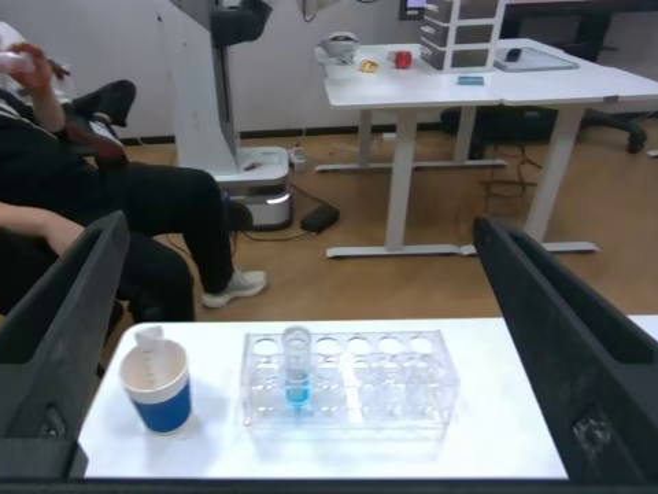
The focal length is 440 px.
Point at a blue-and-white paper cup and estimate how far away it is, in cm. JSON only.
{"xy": [154, 371], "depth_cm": 49.8}
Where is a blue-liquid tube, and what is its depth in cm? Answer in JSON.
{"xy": [296, 335], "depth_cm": 47.2}
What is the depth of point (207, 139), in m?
2.065
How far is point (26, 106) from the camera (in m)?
1.377
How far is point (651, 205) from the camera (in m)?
2.229
